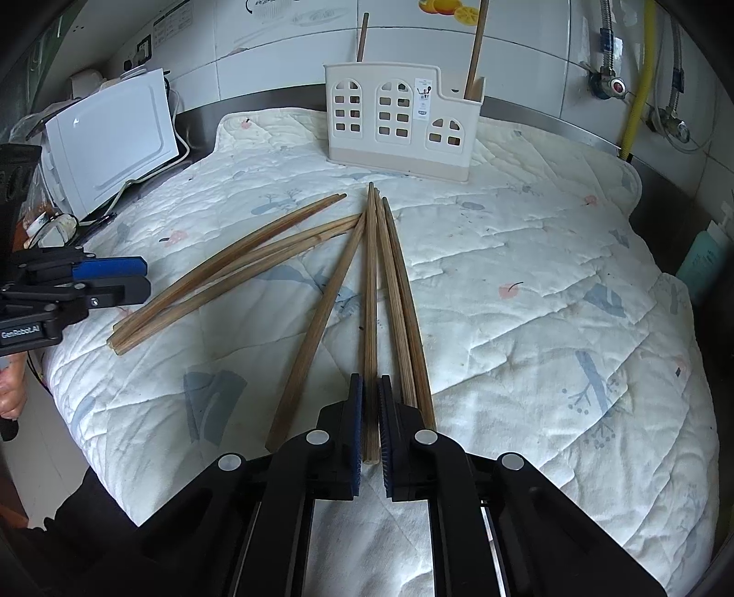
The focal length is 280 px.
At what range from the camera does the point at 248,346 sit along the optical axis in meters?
0.144

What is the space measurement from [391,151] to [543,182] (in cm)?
23.4

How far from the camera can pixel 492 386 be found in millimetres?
127

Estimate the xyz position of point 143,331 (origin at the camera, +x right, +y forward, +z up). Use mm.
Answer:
(-149, 146, -13)

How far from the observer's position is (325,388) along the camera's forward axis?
0.129 meters

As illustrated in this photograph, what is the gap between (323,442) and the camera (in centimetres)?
7.6

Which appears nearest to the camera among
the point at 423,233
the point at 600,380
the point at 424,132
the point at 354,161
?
the point at 600,380

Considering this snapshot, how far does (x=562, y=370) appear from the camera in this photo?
129 millimetres

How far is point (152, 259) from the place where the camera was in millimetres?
204

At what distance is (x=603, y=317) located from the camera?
155 millimetres

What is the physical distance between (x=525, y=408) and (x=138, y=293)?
0.226m

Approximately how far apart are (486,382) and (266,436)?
10.7 cm

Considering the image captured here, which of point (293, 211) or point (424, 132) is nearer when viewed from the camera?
point (293, 211)

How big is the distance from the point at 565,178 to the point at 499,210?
19.5 cm

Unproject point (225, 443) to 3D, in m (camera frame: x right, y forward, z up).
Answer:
(-0.064, 0.107, -0.059)

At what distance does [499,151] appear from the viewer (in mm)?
332

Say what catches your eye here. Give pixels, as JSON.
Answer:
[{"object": "white appliance", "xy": [110, 142]}]

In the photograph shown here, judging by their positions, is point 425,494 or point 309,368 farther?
point 309,368
